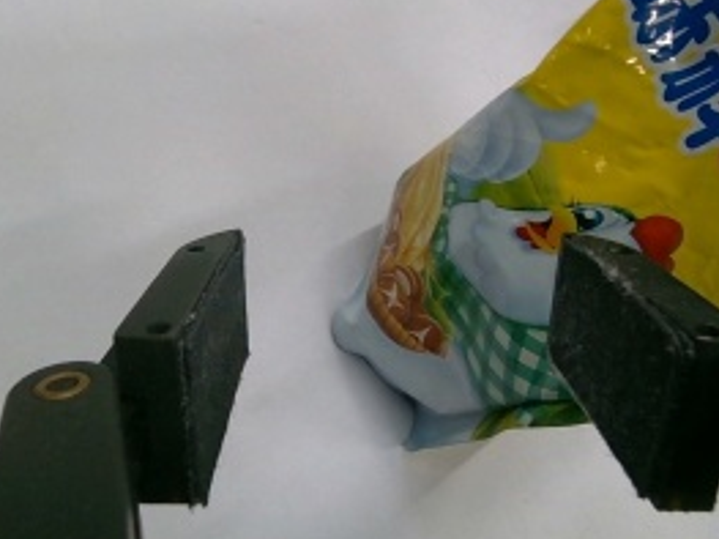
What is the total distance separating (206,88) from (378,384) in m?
0.117

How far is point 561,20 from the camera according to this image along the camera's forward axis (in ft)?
1.103

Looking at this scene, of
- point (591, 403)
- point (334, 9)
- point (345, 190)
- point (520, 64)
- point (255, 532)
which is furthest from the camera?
point (520, 64)

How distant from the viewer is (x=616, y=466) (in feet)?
0.717

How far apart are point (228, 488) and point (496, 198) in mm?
101

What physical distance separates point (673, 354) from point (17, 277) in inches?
5.90

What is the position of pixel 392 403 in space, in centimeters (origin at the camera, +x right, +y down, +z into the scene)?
(1.0, 4.2, 18.6)

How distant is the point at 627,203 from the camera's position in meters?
0.131

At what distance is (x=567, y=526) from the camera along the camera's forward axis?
0.653ft

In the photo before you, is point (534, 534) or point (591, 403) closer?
point (591, 403)

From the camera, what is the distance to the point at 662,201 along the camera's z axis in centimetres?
12.8

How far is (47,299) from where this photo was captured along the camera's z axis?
15.2 cm

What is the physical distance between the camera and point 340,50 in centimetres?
24.4

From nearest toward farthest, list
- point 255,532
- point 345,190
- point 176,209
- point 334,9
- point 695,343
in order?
1. point 695,343
2. point 255,532
3. point 176,209
4. point 345,190
5. point 334,9

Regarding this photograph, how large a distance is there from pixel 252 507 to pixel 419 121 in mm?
165

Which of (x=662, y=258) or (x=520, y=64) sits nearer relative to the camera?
(x=662, y=258)

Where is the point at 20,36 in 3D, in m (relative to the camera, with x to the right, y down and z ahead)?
(-0.106, -0.073, 0.180)

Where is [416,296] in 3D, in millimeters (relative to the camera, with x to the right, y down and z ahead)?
(15, 7, 160)

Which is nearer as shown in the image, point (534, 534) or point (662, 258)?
point (662, 258)

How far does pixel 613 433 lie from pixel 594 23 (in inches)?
3.87

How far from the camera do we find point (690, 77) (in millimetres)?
130

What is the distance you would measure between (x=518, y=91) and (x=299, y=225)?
84 millimetres

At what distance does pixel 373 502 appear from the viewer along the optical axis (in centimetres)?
17.1
